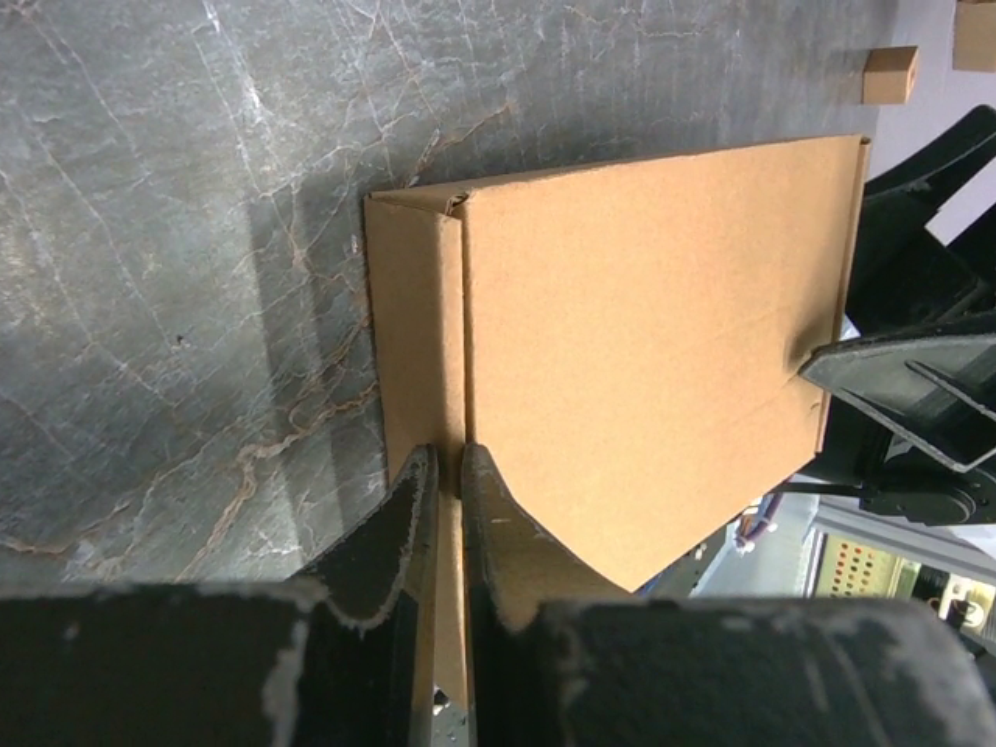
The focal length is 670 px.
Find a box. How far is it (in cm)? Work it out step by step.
Location: (894, 61)
Opposite edges: (890, 49), (890, 103)
Apparent size = 103 - 49 = 54 px
Real size: about 3.9 cm
Depth = focal length * real size / apparent size = 670 * 3.9 / 54 = 48.4 cm
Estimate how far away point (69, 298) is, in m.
0.105
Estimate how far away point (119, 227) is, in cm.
10.9
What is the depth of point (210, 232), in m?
0.121
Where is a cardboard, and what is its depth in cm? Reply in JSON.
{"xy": [609, 299], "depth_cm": 16.6}
